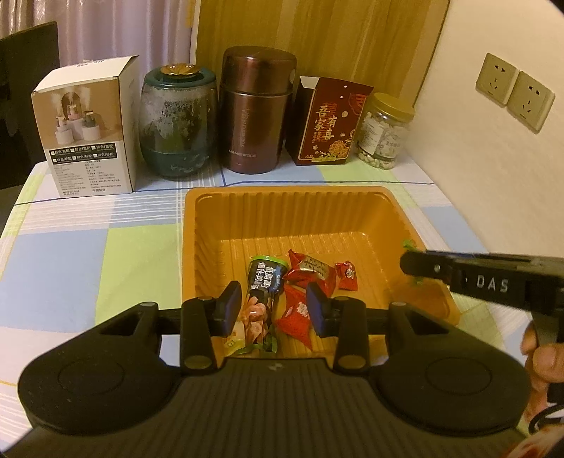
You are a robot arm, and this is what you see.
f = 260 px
### Is the spot at pixel [412, 315] in front of the spot at pixel [412, 353], as seen from the camera? Yes or no?
no

### Calculate the distance from the spot at pixel [412, 315] to the spot at pixel [308, 235]. Reply in plain English.
Close to 269 mm.

### Between the spot at pixel [197, 157] and the spot at pixel [331, 328], which is at greater depth? Reply in plain English.
The spot at pixel [197, 157], by depth.

### ok so the spot at pixel [354, 124] and the spot at pixel [308, 235], which one is further away from the camera in this shot
Reply in plain English.
My answer is the spot at pixel [354, 124].

### Estimate how far from the lens the spot at pixel [365, 191] is. Reply in plain English.
It's roughly 335 mm from the lens.

### how far is it the spot at pixel [197, 157] to the spot at pixel [365, 191]
Reply in plain English.
245 mm

### Could you tell me how far apart the spot at pixel [331, 328] and the spot at pixel [354, 124] really are? Reply in plain English.
About 413 mm.

